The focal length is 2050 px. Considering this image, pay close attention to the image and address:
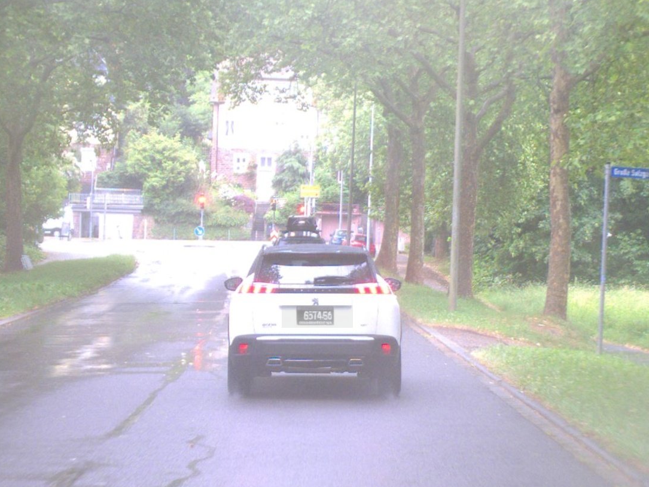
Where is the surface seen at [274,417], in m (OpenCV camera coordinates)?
(-0.43, 1.50, 17.79)

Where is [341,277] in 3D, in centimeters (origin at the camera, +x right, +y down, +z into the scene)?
(17, 33, 1978)

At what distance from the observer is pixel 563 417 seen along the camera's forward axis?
1829cm

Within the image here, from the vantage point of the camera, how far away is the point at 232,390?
19.9 metres

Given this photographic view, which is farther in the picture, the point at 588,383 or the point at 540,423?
the point at 588,383

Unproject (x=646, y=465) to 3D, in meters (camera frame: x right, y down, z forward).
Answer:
(2.20, 1.51, 13.93)

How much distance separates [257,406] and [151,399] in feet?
3.43

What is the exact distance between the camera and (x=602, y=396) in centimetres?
1890

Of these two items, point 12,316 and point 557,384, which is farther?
point 12,316

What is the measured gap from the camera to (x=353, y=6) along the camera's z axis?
182ft

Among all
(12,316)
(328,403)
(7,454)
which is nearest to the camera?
(7,454)

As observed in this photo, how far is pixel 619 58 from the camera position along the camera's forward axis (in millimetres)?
40392

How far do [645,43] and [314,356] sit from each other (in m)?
18.2

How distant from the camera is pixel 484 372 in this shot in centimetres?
2451

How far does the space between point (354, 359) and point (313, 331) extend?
47cm

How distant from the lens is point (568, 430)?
55.8 feet

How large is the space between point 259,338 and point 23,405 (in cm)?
268

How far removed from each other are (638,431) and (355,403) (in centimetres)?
435

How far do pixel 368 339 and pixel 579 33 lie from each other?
21595mm

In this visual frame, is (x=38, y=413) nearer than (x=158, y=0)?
Yes

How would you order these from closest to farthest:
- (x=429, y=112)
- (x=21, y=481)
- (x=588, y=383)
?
(x=21, y=481) < (x=588, y=383) < (x=429, y=112)

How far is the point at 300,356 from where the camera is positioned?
778 inches

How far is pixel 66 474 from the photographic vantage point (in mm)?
13344
